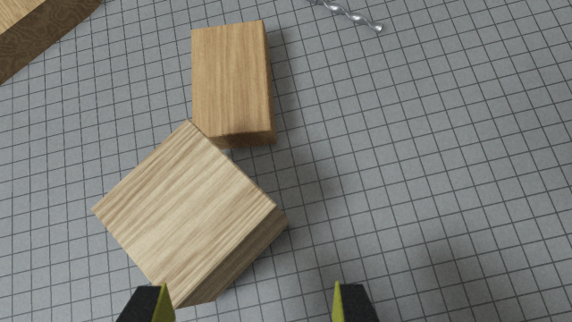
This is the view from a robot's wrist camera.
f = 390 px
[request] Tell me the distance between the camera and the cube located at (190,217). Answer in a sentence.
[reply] In camera coordinates, the cube located at (190,217) has a depth of 5.6 inches.
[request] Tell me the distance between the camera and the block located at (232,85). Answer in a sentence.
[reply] In camera coordinates, the block located at (232,85) has a depth of 7.6 inches.
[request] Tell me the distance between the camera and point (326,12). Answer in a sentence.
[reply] In camera coordinates, point (326,12) has a depth of 8.8 inches.
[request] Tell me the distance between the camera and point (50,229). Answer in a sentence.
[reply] In camera coordinates, point (50,229) has a depth of 8.0 inches.
